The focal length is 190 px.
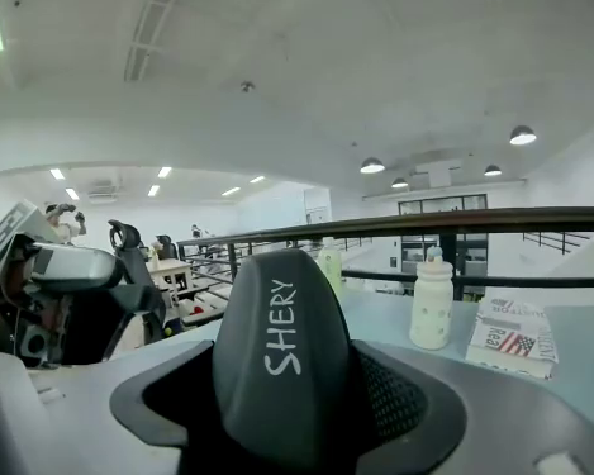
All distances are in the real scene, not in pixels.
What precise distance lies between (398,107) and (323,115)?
1641mm

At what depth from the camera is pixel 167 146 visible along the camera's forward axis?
241.7cm

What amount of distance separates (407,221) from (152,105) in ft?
11.403

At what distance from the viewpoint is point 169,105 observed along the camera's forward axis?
2.257 m

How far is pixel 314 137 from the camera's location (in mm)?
4551

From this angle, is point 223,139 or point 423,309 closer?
point 423,309

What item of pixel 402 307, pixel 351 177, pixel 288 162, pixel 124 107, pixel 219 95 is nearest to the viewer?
pixel 402 307

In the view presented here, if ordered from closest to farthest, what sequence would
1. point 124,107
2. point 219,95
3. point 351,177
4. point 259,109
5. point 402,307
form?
point 402,307
point 124,107
point 219,95
point 259,109
point 351,177

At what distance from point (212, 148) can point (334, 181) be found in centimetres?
368.5

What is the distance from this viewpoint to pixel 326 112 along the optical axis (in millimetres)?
3706

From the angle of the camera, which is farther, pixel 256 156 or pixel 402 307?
pixel 256 156

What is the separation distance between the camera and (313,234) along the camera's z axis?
916mm

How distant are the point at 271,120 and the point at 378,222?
384.3 cm

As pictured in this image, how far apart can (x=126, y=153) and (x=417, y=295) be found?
132.44 inches

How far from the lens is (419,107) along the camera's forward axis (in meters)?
3.397

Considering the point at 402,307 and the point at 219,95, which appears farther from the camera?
the point at 219,95

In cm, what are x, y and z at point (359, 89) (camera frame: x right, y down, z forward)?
(120.6, -279.8, 307.7)

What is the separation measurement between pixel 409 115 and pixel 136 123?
5.315 m

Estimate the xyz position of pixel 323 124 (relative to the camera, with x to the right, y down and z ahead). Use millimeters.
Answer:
(645, -2623, 4122)

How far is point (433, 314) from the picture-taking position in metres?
0.298

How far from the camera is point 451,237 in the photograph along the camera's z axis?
1.883ft

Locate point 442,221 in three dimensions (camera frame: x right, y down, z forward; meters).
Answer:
(0.473, -0.057, 0.547)

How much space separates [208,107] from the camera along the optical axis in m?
2.692
